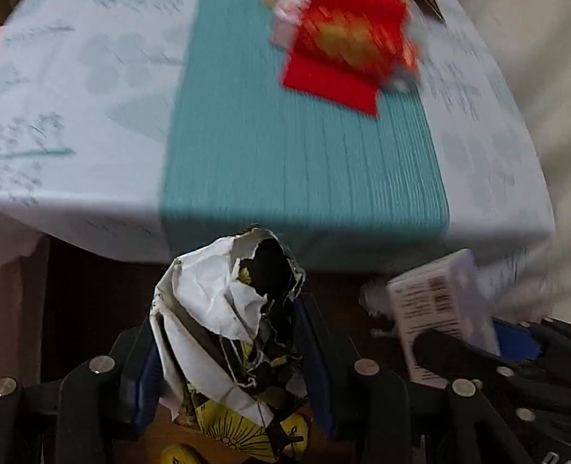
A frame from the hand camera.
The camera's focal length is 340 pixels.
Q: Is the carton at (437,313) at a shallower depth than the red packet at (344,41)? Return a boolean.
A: true
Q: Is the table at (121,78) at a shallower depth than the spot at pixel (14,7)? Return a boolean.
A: true
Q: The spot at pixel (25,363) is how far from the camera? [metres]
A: about 0.393 m
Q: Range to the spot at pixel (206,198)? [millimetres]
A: about 222 mm
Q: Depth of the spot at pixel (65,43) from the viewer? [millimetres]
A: about 239 mm
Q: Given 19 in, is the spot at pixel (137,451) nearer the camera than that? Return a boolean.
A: false
